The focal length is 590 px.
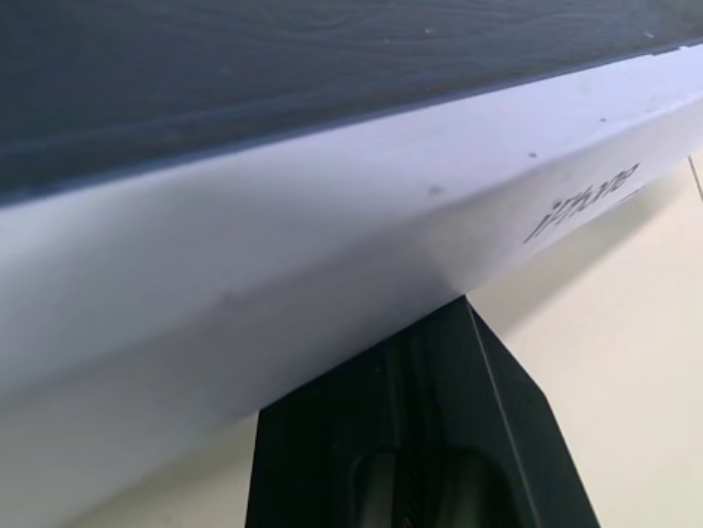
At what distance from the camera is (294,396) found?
0.067 m

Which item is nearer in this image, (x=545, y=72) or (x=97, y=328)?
(x=97, y=328)

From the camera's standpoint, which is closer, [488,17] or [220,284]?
[220,284]

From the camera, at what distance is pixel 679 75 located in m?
0.093

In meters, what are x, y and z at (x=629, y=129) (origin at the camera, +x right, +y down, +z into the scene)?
(0.036, -0.017, 0.076)

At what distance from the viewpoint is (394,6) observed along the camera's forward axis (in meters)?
0.078

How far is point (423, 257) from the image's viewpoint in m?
0.062

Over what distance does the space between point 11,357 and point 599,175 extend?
7.6 centimetres

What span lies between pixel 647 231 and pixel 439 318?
0.551 ft

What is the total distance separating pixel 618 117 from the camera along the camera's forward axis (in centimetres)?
7.5

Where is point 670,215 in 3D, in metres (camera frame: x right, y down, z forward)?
(0.118, -0.018, 0.221)

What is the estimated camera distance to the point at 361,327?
0.214ft

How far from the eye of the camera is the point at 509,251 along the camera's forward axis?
0.262 feet

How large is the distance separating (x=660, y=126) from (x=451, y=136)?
0.044 metres

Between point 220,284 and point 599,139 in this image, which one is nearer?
point 220,284

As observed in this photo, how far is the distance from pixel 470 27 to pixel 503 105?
2.1 centimetres

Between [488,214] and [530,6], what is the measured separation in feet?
0.160

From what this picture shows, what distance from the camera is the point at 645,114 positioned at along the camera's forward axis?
0.080 metres

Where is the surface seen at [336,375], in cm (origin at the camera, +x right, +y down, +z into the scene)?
(-0.2, 1.3, 6.8)

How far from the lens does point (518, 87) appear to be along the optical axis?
71 millimetres
